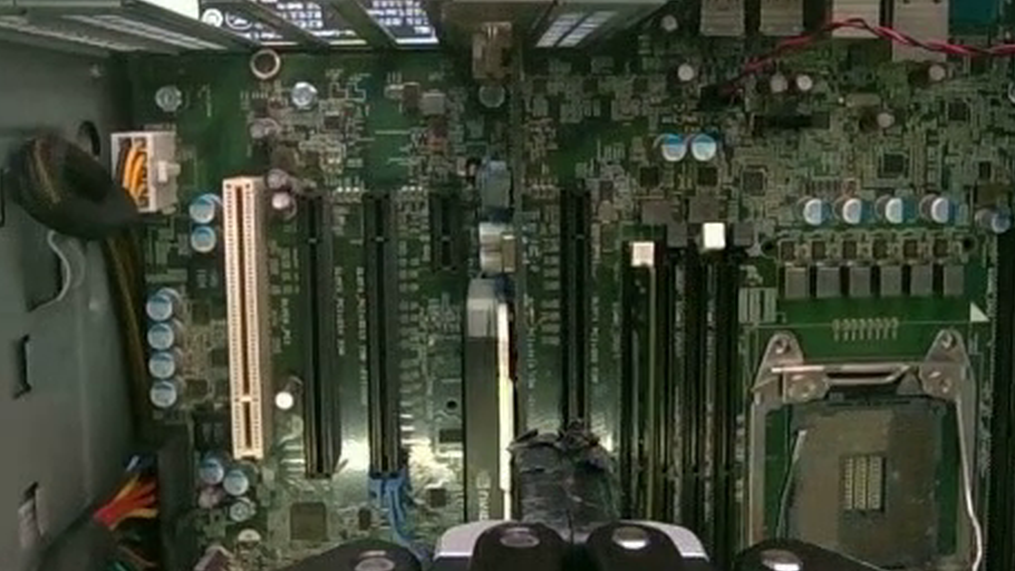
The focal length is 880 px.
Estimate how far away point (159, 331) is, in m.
0.269
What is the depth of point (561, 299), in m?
0.280
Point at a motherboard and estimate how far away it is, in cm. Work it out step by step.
Location: (723, 264)
Edge pixels: (151, 332), (998, 288)
Size in pixels = √((998 - 151)² + (332 - 288)²) = 848 px
Actual size ≈ 27.2 cm
Depth = focal length · actual size / size in pixels = 880 · 27.2 / 848 = 28.2 cm
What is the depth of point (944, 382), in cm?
28.4
